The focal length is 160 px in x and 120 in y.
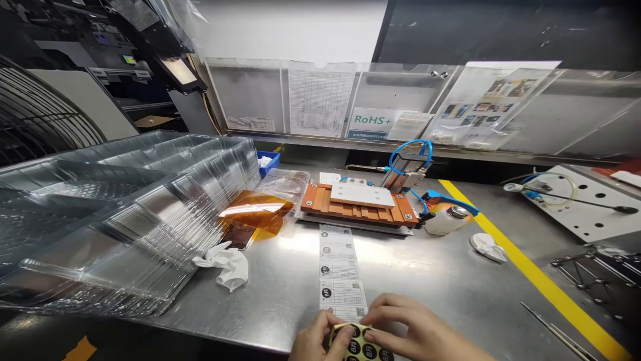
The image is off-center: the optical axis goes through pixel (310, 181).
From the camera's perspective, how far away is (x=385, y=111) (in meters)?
0.545

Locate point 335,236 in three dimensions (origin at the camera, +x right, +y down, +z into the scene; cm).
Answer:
(7.1, 20.4, 44.2)

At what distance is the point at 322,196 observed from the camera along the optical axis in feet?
1.521

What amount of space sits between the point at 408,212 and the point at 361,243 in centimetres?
16.8

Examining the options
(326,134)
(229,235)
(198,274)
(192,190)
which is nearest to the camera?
(192,190)

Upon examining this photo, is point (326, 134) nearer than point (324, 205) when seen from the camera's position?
No

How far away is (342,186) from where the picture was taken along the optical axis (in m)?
0.469

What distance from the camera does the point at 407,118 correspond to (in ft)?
1.740

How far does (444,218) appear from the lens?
0.426 meters

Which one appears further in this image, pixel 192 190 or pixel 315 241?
pixel 315 241

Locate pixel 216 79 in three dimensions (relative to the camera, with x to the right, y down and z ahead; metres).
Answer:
(-0.322, -0.466, 0.546)

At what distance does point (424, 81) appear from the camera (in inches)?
18.06

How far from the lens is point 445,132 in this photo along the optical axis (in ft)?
1.827

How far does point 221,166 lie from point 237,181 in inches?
3.48

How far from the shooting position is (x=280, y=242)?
16.53 inches

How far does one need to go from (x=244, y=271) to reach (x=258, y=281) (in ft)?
0.136

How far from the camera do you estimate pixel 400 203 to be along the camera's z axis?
453 mm

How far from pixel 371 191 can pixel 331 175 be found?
0.258 m

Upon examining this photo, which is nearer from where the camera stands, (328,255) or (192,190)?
(192,190)

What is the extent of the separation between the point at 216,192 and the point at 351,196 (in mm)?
331

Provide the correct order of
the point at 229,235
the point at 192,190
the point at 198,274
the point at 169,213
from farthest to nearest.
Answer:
the point at 229,235, the point at 198,274, the point at 192,190, the point at 169,213

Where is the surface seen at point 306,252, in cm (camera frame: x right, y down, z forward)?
(-0.9, 23.9, 39.7)

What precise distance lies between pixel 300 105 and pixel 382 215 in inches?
21.78
